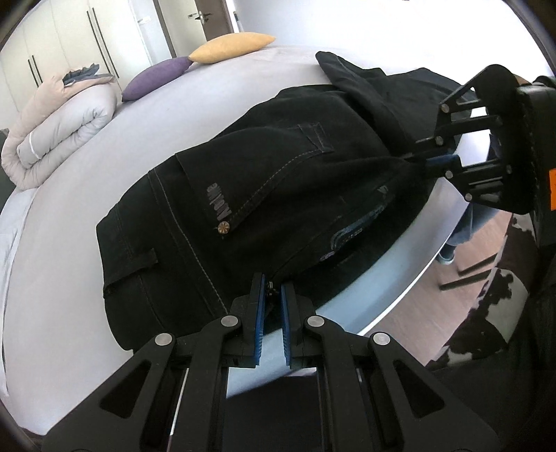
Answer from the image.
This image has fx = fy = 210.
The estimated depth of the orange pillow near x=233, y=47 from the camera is 737 mm.
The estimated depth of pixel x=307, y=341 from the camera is 69 mm.
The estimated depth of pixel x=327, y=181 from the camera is 150 mm.
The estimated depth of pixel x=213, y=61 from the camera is 781 mm.
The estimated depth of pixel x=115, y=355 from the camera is 167 mm.
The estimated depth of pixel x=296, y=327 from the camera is 75 mm.
